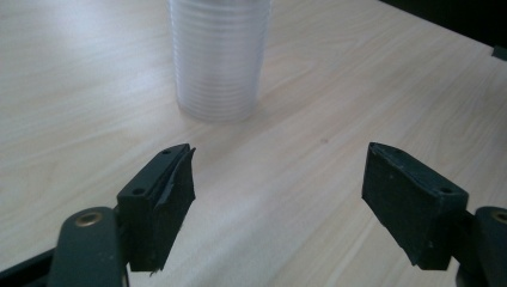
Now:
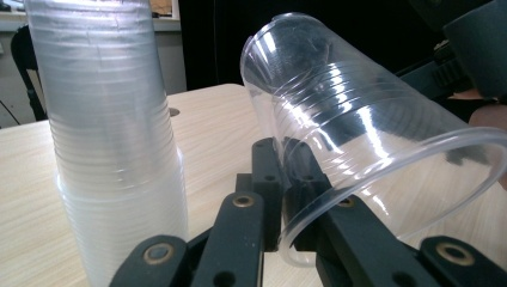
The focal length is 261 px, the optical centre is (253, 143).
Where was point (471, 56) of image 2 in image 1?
moved
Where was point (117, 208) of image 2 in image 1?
[225, 20]
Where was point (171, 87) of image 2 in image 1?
out of view
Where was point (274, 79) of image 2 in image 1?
out of view
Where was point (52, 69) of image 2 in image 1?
out of view
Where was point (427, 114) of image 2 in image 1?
moved
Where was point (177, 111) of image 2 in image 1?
out of view
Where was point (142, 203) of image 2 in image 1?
[244, 21]
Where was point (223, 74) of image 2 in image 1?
out of view
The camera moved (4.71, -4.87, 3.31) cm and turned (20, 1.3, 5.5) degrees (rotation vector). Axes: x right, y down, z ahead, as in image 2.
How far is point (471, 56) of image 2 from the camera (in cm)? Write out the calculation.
In image 1: it moved, so can't triangulate
Depth ≈ 7.1 cm
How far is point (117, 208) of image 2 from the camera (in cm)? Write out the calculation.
In image 1: (225, 20)
Lens distortion: small
With the camera's turn undone = (225, 20) rotated by (-20, -1.3, -5.5) degrees = (215, 122)
Disparity in x = 215 - 117 = 98 px
Pixels from centre = 215 - 253 = -38 px
Depth = (focal length * move right - pixels from centre * move ahead) / disparity = (261 * 4.71 - (-38) * 3.31) / 98 = (1229.31 - (-125.78)) / 98 = 1355.09 / 98 = 13.8 cm
